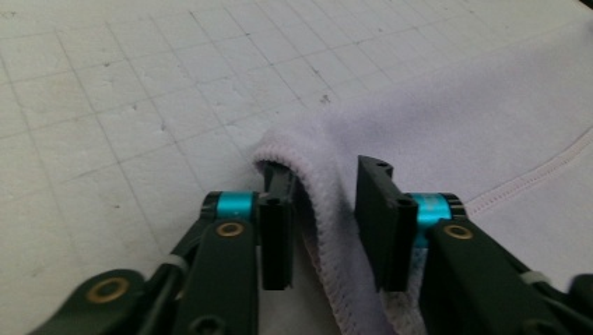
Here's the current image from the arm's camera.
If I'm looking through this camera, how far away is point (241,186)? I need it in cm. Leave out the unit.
11
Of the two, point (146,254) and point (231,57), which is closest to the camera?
point (146,254)
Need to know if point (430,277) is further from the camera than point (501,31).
No.
